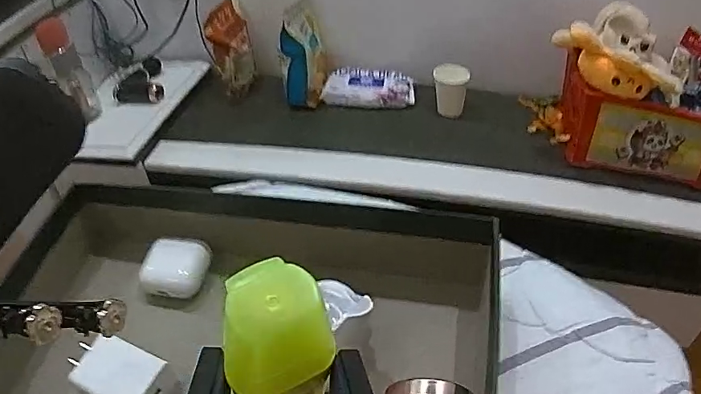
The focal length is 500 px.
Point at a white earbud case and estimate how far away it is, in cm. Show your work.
Pixel: (172, 266)
Opposite edges: (169, 297), (179, 239)
Apparent size = √((179 − 169)² + (297 − 239)²) = 59 px
True size ≈ 3.9 cm
Depth = focal length × true size ÷ apparent size = 500 × 3.9 ÷ 59 = 33.1 cm
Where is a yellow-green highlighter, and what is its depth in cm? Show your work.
Pixel: (278, 343)
Opposite edges: (224, 366), (334, 333)
Apparent size = √((334 − 224)² + (366 − 333)²) = 115 px
True size ≈ 2.6 cm
Depth = focal length × true size ÷ apparent size = 500 × 2.6 ÷ 115 = 11.3 cm
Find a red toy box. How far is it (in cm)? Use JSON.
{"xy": [641, 142], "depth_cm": 70.7}
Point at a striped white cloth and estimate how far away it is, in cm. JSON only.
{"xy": [592, 357], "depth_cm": 23.7}
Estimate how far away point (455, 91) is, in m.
0.903
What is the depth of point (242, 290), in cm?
11.7
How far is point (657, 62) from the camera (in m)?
0.616
